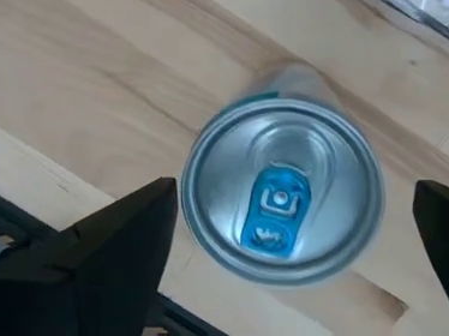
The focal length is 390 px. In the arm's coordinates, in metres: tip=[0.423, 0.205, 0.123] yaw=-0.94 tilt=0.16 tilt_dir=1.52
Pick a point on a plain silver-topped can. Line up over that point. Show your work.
Plain silver-topped can: at (283, 198)
Where the gripper would land: (298, 188)
Gap right in the picture ≈ -0.004 m
Gap up in the picture ≈ 0.002 m
Picture right, in the arm's axes = (cos(yaw), sin(yaw)) = (cos(-0.94), sin(-0.94)) = (0.590, -0.808)
Picture up, in the arm's axes = (-sin(yaw), cos(yaw)) = (0.808, 0.590)
Move = gap right × picture right + gap up × picture up = -0.004 × (0.590, -0.808) + 0.002 × (0.808, 0.590) = (-0.001, 0.004) m
Target = tip + move = (0.423, 0.205) + (-0.001, 0.004) = (0.422, 0.209) m
Length of the move = √((-0.001)² + 0.004²) = 0.004 m
Lined up before the move (within 0.02 m)? 0.004 < 0.02, so yes
